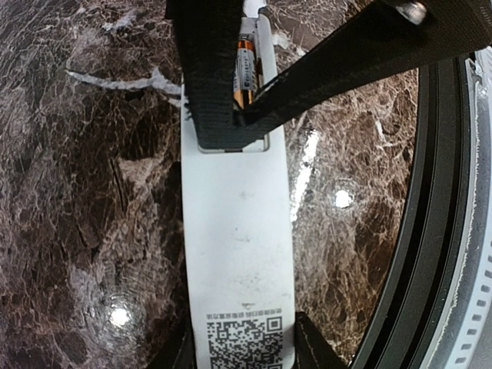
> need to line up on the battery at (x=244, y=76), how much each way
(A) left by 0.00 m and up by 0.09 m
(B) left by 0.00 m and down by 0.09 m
A
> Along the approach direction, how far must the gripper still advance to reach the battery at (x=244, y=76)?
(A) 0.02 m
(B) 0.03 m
B
